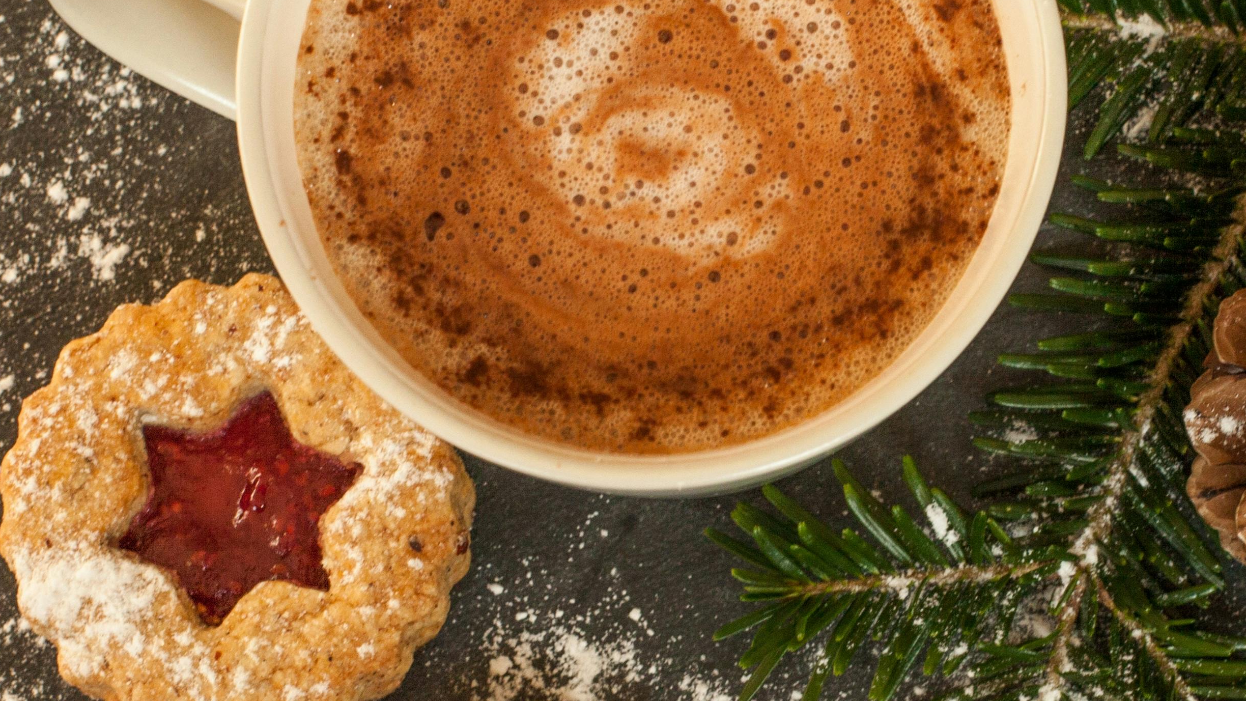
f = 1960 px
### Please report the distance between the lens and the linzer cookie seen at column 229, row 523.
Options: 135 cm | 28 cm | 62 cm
28 cm

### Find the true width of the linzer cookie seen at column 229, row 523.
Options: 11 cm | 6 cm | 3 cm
6 cm

